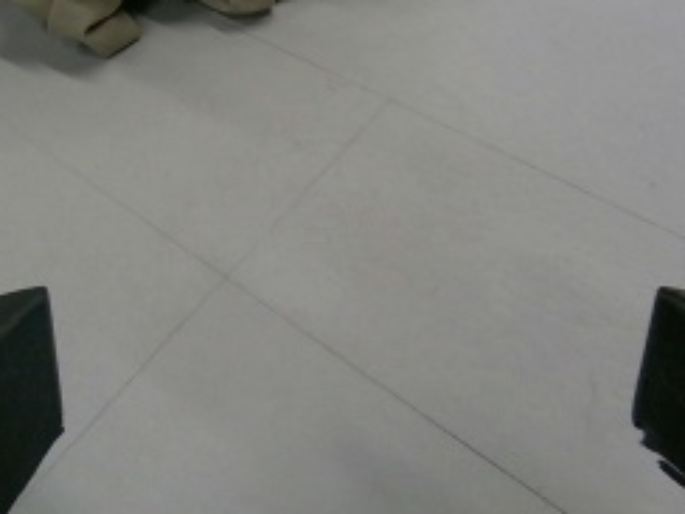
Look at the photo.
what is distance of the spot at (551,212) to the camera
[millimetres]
203mm
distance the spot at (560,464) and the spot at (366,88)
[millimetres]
147mm
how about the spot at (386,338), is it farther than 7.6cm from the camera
Yes
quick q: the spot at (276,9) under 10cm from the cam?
No
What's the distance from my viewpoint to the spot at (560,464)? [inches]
6in
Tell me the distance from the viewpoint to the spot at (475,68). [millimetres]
238mm
